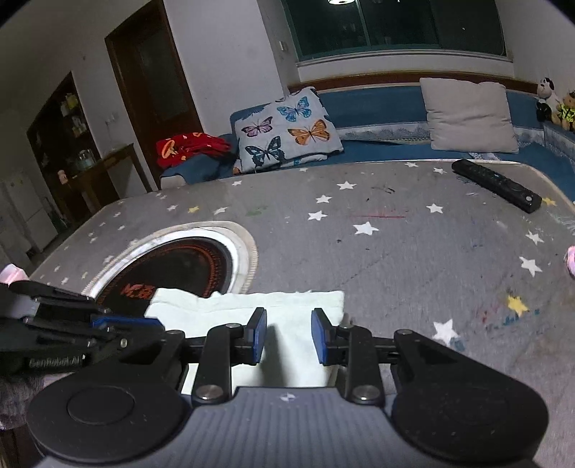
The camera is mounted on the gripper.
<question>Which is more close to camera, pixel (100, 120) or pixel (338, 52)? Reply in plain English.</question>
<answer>From the camera's viewpoint, the closer of pixel (100, 120) and pixel (338, 52) is pixel (338, 52).</answer>
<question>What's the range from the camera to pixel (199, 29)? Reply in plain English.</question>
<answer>The camera sees pixel (199, 29) at a depth of 150 centimeters.</answer>
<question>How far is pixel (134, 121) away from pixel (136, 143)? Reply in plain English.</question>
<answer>In the real scene, pixel (134, 121) and pixel (136, 143) are separated by 25 centimeters, point to point.</answer>
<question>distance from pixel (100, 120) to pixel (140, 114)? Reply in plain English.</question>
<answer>The distance of pixel (100, 120) from pixel (140, 114) is about 66 centimeters.</answer>
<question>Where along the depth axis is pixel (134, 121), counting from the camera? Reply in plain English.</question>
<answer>The camera is separated from pixel (134, 121) by 220 centimeters.</answer>
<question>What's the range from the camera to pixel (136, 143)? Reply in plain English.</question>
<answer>The camera depth at pixel (136, 143) is 236 centimeters.</answer>
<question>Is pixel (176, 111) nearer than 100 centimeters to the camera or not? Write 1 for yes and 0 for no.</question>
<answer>0</answer>
